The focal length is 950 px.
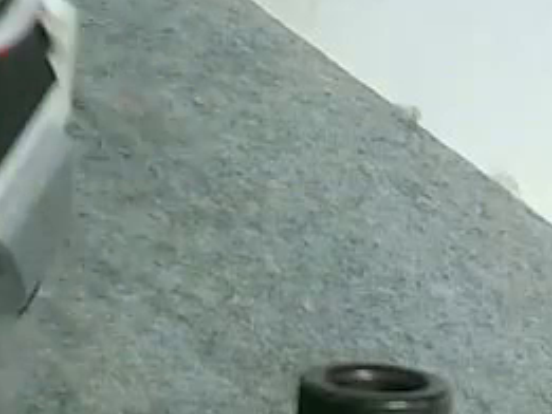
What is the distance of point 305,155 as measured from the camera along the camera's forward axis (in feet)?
1.39

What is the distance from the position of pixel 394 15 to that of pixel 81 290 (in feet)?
0.84

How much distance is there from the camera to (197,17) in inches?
19.39

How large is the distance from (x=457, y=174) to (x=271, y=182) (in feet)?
0.38

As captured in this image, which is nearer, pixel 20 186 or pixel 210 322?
pixel 20 186

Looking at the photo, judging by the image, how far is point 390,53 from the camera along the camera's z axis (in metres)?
0.50

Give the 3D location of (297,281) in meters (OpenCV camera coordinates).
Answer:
(0.007, 0.027, 0.345)

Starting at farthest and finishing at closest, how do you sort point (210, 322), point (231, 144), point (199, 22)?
1. point (199, 22)
2. point (231, 144)
3. point (210, 322)

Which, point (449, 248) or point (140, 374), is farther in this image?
point (449, 248)

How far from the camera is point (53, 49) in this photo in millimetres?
174

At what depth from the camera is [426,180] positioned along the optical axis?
44.9 cm

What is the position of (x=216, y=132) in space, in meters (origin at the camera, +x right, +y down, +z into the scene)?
(-0.024, -0.031, 0.410)

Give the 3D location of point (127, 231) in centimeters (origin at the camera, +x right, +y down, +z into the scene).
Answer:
(-4.9, 0.9, 33.3)

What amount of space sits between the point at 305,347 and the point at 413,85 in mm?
217

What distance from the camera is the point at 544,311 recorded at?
15.50 inches

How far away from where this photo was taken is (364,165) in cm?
43.7

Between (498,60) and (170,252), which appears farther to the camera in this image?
(498,60)

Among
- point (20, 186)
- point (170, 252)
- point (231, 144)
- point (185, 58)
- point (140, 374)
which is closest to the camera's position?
point (20, 186)

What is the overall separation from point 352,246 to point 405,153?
0.10m

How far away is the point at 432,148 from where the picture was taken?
480 millimetres

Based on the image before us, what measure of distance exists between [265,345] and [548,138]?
21.5 cm

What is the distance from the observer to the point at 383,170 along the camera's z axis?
440 mm

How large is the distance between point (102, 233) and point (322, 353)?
8.2cm
